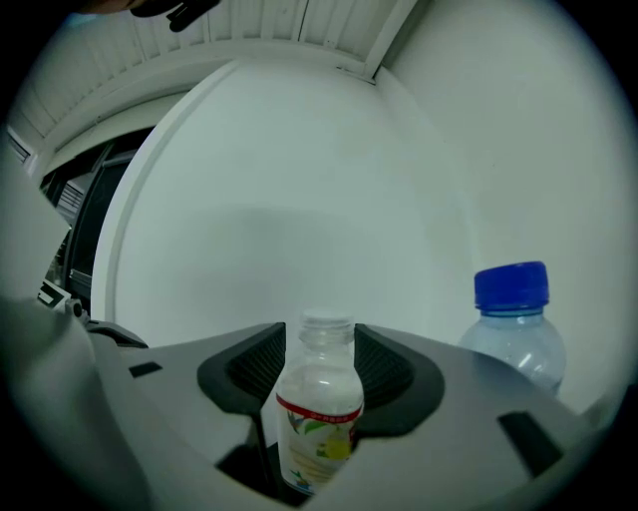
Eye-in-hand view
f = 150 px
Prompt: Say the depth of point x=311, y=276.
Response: roughly 0.326 m

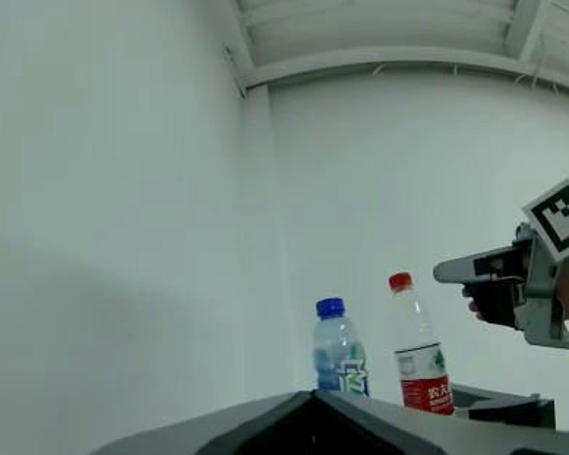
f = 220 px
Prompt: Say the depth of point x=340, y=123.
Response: roughly 1.100 m

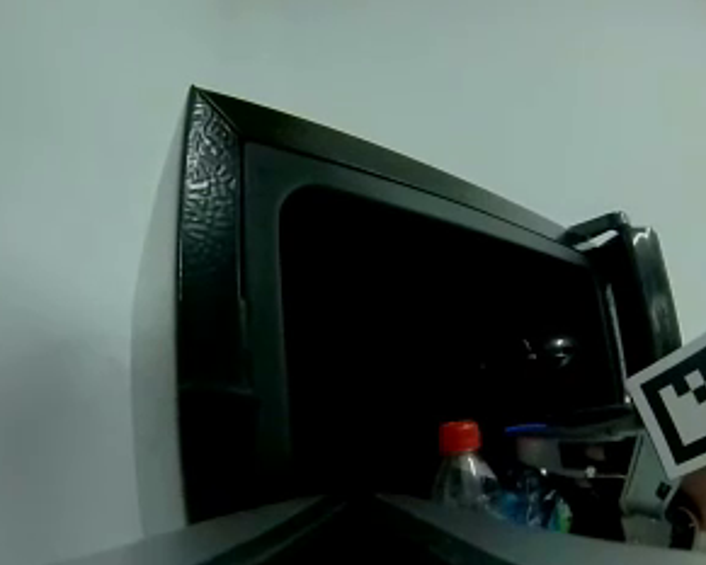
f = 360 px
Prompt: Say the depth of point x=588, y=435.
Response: roughly 0.220 m

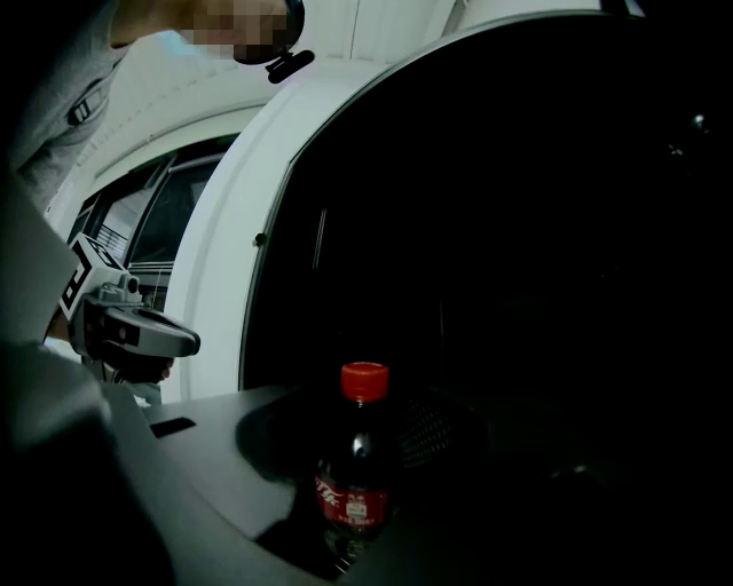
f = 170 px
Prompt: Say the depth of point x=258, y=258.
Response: roughly 0.114 m

